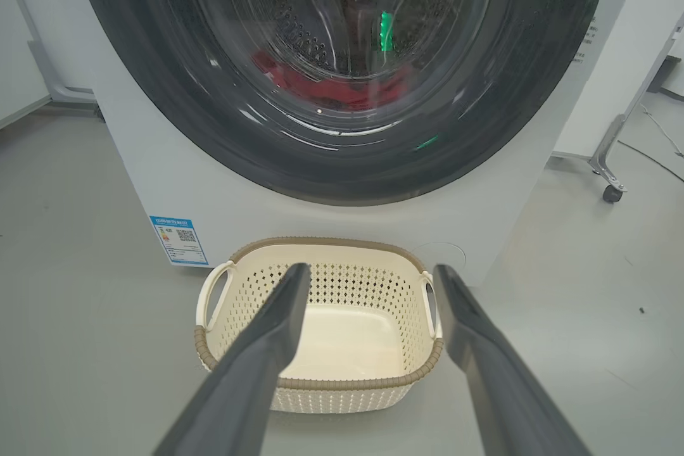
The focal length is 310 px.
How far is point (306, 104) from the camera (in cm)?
35.6
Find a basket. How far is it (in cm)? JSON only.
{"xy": [369, 346], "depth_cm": 45.4}
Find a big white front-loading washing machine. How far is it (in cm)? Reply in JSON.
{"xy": [353, 119], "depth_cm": 36.1}
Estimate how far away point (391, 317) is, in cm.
48.3
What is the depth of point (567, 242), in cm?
72.5
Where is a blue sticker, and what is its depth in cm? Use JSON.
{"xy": [175, 228], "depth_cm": 44.8}
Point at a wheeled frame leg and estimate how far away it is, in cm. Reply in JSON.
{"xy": [597, 162], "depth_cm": 94.8}
